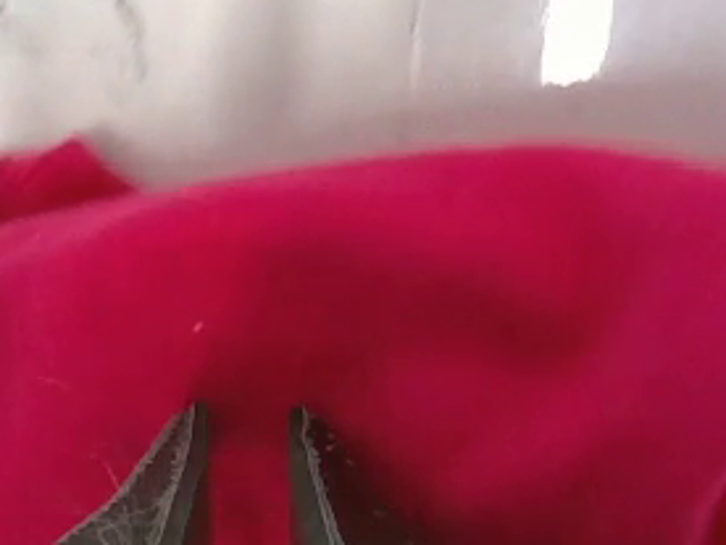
Between the spot at pixel (340, 106) and the spot at pixel (598, 388), which is at greater depth? Format: JSON

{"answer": "spot at pixel (340, 106)"}

Find the depth of the spot at pixel (167, 185). In inches, please. Format: JSON

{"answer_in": 7.8}

Distance of the spot at pixel (148, 17) from the lens? In inches, please. Format: JSON

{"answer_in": 7.4}

Estimate the extra distance from the camera to the spot at pixel (537, 72) compared with the spot at pixel (148, 475). In inches, please. Format: JSON

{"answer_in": 1.5}

Give me the direct distance from the spot at pixel (135, 90) to the spot at pixel (598, 388). In inches, please. Format: JSON

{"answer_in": 4.2}

How far from the spot at pixel (167, 185) is the spot at pixel (148, 475)? In inches, please. Format: JSON

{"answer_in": 3.7}

For this image, is the spot at pixel (135, 90) less than 5.6 in away from the camera? Format: JSON

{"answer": false}

